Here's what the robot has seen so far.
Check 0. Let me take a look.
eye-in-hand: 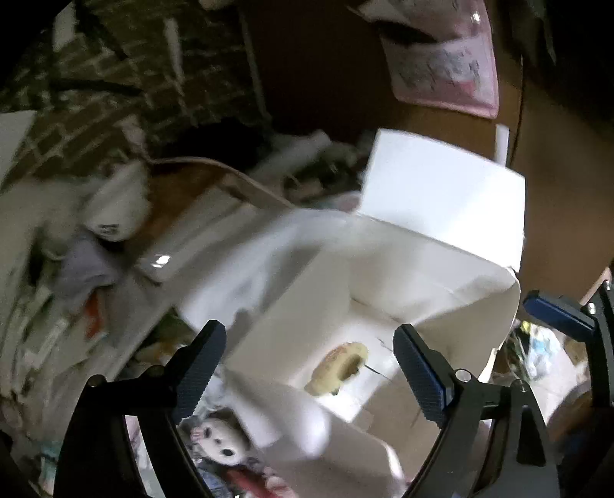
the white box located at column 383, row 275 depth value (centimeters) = 22.3
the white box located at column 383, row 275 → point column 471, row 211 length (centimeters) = 10.8
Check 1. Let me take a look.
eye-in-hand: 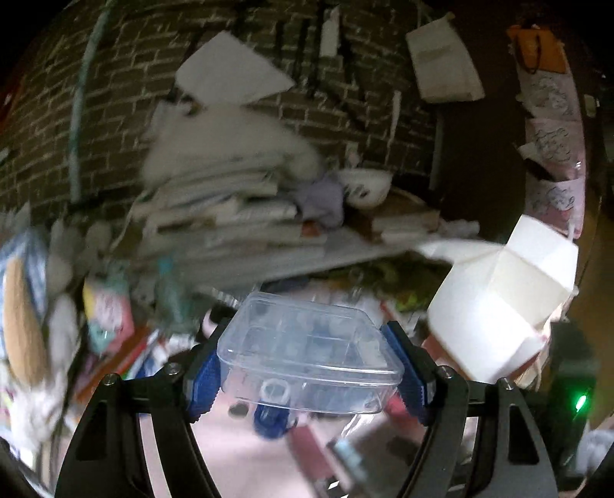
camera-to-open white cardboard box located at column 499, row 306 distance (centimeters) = 16.9
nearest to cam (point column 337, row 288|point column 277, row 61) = point column 337, row 288
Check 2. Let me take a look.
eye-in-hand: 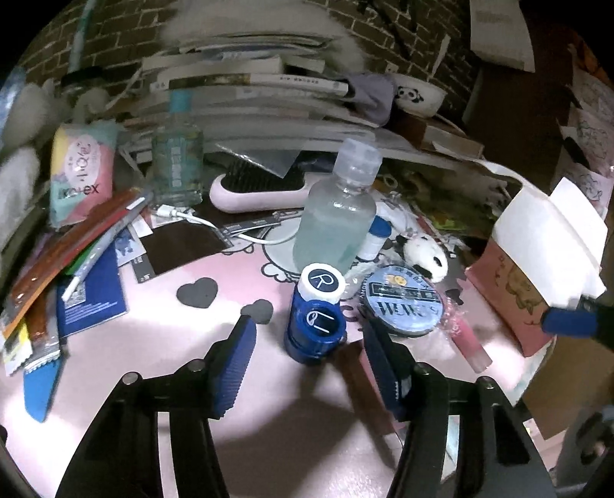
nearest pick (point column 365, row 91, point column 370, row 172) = point column 370, row 172
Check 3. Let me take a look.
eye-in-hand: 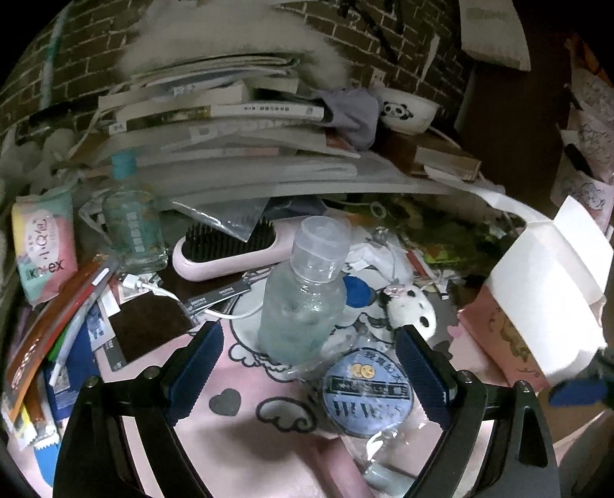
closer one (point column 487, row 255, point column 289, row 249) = point column 289, row 249
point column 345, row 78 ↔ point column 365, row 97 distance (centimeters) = 10.0
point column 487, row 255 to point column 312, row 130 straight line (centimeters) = 31.0
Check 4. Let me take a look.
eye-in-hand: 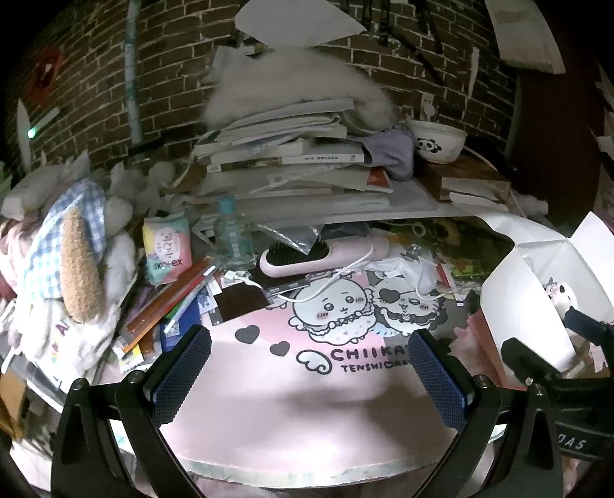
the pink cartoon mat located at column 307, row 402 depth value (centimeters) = 20.4
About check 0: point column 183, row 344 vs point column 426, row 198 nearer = point column 426, row 198
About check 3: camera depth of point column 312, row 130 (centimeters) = 25.9
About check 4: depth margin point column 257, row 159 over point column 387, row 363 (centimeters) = 10.9
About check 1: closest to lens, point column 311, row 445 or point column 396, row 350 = point column 396, row 350
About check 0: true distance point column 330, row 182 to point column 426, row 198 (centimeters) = 24.3
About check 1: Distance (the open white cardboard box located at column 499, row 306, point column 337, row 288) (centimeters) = 26.5
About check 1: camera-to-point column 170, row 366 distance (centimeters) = 7.1
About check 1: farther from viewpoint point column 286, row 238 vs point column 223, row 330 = point column 286, row 238
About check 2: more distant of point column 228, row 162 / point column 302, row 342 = point column 228, row 162
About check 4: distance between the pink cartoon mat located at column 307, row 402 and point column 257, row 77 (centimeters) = 49.8
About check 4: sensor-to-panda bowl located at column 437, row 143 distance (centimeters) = 30.4
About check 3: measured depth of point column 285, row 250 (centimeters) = 22.5
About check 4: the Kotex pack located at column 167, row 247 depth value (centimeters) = 28.0
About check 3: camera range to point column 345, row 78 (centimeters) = 30.4
